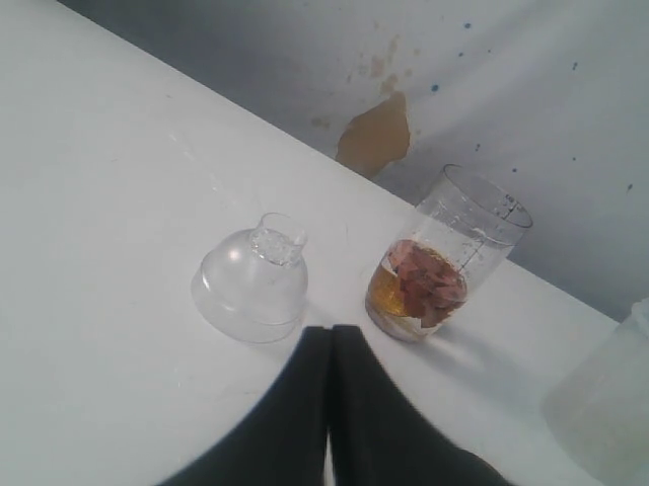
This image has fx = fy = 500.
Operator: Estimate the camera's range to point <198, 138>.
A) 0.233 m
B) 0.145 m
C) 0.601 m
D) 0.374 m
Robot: C
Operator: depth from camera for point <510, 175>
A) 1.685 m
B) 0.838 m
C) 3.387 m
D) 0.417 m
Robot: B
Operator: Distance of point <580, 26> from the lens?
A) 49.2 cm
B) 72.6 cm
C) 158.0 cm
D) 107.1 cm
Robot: B
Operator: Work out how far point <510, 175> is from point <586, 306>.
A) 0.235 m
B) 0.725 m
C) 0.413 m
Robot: A
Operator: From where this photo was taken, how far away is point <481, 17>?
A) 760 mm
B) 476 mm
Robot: A
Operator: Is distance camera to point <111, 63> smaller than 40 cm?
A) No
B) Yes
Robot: A
